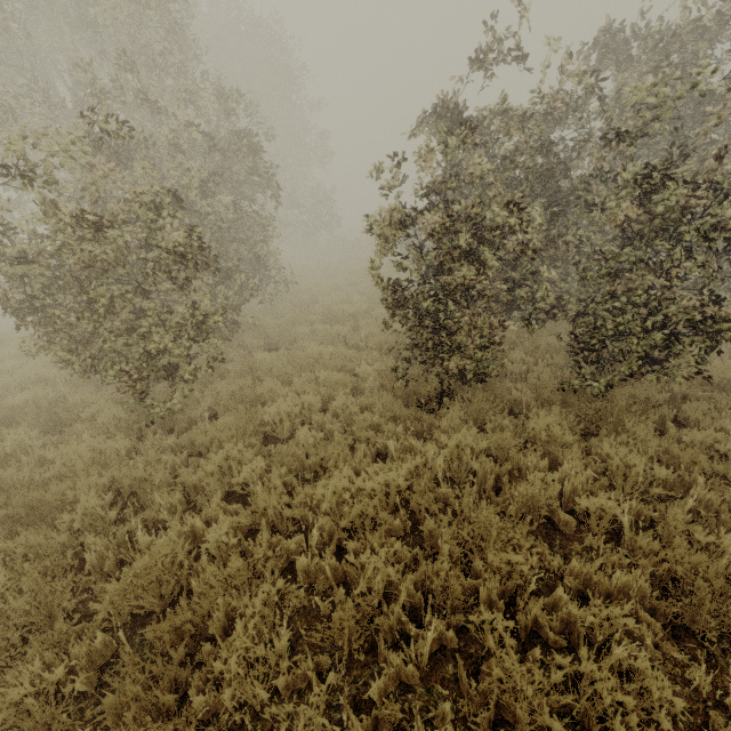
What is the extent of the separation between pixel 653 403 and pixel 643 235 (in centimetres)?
251

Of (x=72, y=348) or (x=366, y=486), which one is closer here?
(x=366, y=486)

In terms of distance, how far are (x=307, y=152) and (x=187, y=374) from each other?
25245 mm

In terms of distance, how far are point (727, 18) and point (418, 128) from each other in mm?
5356

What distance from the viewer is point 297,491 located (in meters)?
4.49

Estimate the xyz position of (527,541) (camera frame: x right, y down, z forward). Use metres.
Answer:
(1.62, 1.77, 3.67)

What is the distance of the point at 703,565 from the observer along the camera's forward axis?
3.10 metres

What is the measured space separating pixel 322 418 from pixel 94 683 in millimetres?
3895

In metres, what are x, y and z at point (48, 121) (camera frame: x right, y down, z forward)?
(-8.08, -6.21, 9.31)

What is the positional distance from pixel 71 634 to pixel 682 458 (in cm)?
664

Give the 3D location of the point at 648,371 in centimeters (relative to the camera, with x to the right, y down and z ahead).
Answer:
(420, 9, 543)

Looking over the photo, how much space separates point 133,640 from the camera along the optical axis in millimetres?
3258

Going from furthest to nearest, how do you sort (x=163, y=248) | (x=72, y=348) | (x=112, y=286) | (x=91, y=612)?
1. (x=72, y=348)
2. (x=112, y=286)
3. (x=163, y=248)
4. (x=91, y=612)

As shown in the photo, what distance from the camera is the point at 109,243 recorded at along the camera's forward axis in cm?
482

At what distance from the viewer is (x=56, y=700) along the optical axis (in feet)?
9.43

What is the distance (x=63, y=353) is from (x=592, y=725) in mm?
7614

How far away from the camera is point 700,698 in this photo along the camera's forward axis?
2619 millimetres

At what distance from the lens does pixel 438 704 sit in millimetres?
2691

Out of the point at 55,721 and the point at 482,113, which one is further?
the point at 482,113

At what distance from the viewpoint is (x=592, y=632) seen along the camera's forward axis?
2.93 metres

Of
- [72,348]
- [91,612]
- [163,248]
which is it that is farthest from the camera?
[72,348]

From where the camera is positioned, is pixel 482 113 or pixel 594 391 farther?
pixel 482 113

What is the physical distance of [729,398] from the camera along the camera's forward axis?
18.0 ft
